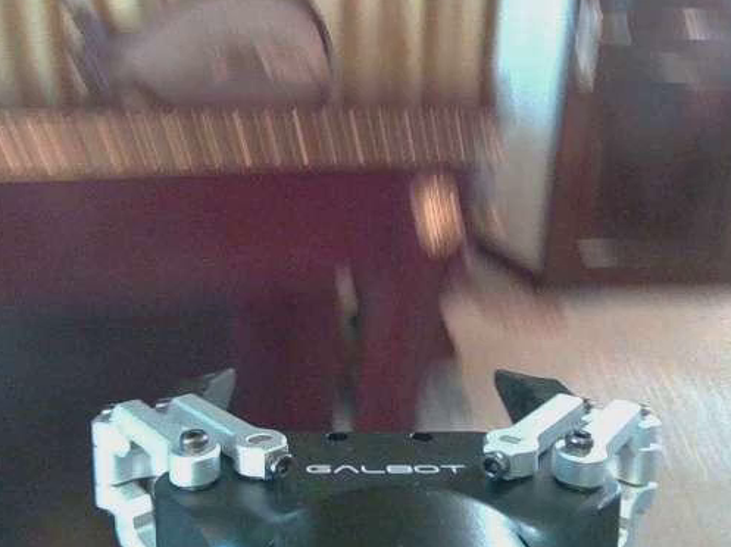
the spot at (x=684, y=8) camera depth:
1.74m
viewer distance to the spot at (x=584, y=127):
1.85m
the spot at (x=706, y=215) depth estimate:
2.05m
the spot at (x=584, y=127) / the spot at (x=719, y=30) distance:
0.49m
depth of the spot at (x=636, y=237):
2.03m
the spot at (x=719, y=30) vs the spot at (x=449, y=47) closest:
the spot at (x=719, y=30)
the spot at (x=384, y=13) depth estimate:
1.96m
